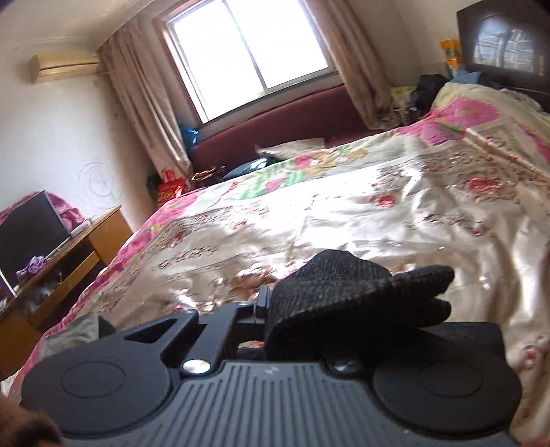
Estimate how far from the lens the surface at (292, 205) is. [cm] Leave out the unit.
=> 74.1
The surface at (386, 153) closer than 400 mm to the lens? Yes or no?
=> no
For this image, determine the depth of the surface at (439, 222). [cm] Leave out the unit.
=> 41.4
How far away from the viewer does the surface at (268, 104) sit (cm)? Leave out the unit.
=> 210.4
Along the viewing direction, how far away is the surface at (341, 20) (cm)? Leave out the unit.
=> 146.7
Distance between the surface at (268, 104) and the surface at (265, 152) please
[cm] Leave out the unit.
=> 53.0
